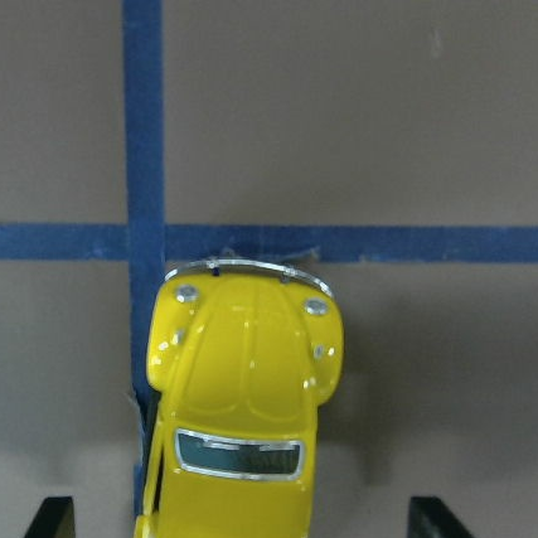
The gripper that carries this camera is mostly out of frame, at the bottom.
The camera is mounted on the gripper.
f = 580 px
Give the distance from the end effector fingertips to the yellow beetle car. No need to be exact. Tell me briefly. 0.05 meters.
